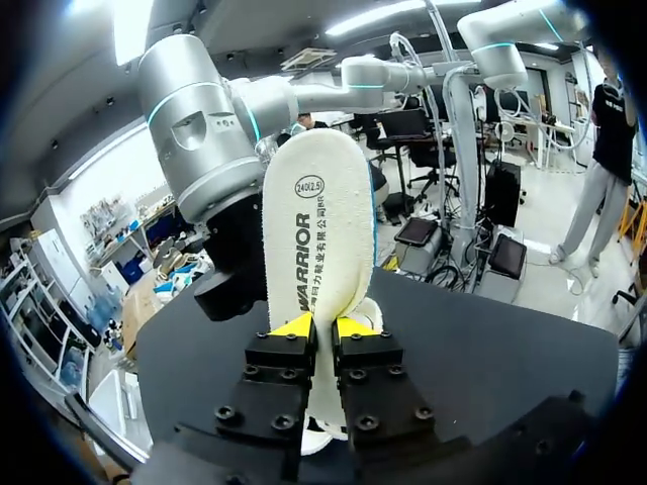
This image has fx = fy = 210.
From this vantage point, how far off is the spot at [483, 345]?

approximately 0.24 m

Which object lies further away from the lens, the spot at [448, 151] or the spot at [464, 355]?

the spot at [448, 151]

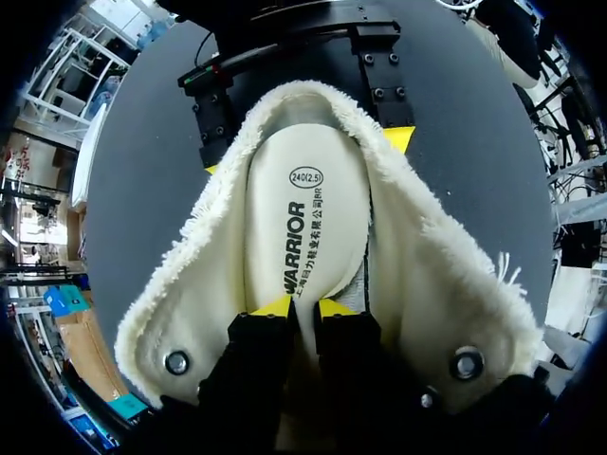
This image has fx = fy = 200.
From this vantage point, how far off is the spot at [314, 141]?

approximately 0.10 m

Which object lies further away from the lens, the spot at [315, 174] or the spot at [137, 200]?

the spot at [137, 200]

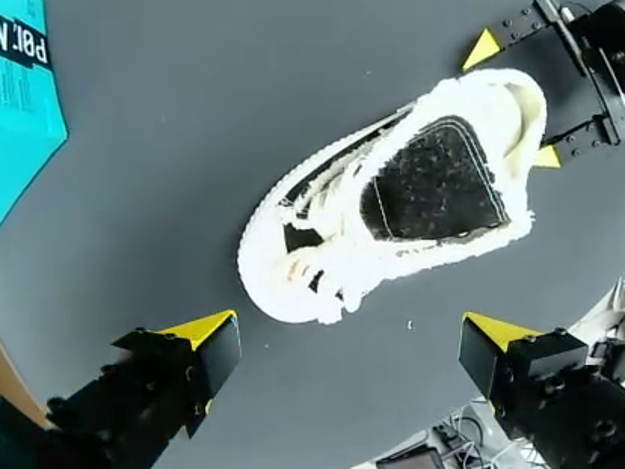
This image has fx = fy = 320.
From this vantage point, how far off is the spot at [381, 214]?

approximately 0.16 m

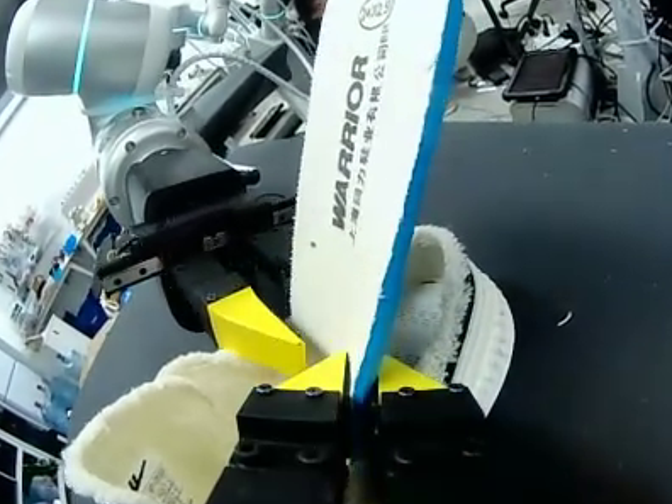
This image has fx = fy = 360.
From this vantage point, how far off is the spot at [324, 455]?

approximately 0.07 m

